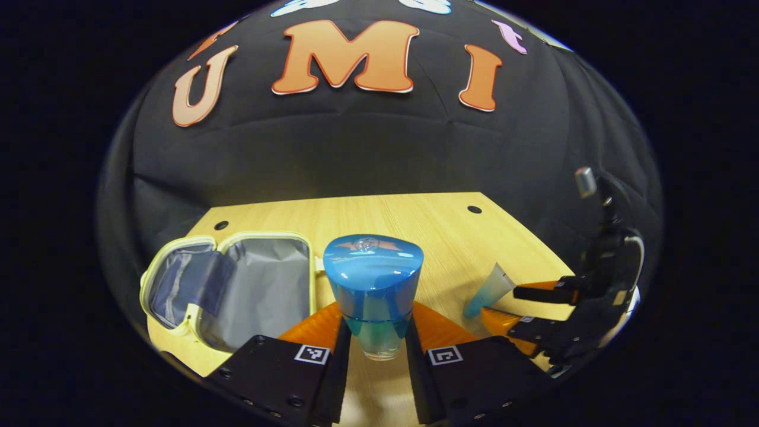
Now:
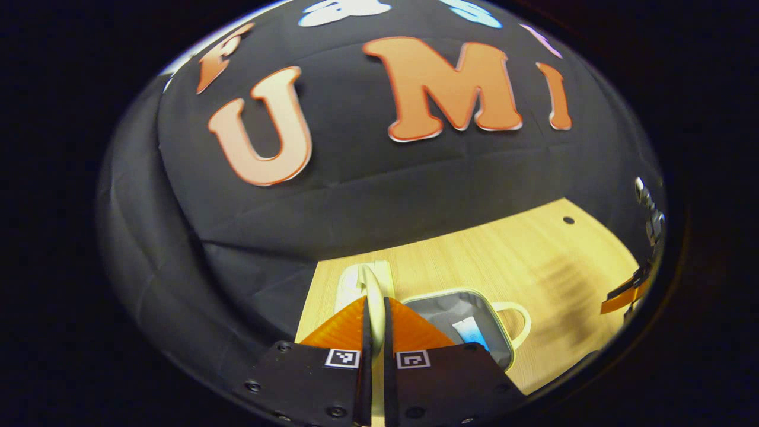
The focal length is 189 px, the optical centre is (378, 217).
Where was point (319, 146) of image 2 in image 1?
[225, 97]
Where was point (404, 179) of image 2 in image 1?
[278, 128]
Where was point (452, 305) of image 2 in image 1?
[288, 254]
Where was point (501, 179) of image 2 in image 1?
[382, 143]
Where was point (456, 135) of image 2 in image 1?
[332, 92]
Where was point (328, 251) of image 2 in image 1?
[221, 198]
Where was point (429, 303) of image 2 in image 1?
[263, 245]
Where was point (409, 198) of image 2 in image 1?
[281, 147]
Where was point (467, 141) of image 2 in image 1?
[343, 98]
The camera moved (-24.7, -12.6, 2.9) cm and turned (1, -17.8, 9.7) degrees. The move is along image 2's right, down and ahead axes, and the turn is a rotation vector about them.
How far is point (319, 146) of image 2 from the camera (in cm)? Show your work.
Same point in image 1: (225, 97)
Lens distortion: too large to triangulate
Depth by eye ≈ 38.7 cm
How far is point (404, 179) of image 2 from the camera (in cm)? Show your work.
Same point in image 1: (278, 128)
Lens distortion: too large to triangulate
Depth by eye ≈ 47.0 cm
